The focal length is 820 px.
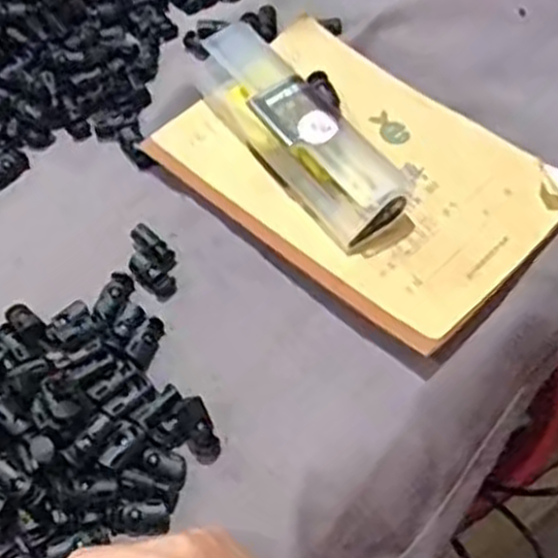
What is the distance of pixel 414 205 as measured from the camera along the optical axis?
0.462 metres

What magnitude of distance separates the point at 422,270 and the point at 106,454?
0.188 m

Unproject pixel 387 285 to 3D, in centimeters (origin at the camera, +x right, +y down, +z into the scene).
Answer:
(5.6, 0.3, 43.1)

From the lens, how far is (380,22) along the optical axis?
53.4cm

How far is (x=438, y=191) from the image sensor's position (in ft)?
1.531

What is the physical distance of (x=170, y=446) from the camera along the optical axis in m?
0.384

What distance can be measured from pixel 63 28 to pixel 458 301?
0.304 meters

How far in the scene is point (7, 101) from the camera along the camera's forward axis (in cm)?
49.7

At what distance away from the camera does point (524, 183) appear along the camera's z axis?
462 millimetres

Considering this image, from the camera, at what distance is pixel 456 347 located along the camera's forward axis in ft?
1.369

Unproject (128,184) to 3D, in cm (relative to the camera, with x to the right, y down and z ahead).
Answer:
(-8.9, -5.6, 48.0)

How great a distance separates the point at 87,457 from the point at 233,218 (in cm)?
15.9

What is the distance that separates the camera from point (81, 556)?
0.325 m

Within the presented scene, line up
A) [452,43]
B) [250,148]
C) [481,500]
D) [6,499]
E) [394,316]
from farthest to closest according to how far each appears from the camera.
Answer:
[481,500] > [452,43] > [250,148] > [394,316] > [6,499]

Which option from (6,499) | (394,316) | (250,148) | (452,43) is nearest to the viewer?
(6,499)

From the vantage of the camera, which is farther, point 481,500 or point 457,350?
point 481,500

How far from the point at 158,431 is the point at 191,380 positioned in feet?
0.113

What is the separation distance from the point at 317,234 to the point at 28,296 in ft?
0.522

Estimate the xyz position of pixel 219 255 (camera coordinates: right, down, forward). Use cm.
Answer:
(-3.3, -1.3, 45.5)

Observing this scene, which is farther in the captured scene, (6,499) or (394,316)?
(394,316)

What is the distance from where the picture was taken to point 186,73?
0.513 m

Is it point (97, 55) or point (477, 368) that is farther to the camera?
point (97, 55)

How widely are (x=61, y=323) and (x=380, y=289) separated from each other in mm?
166
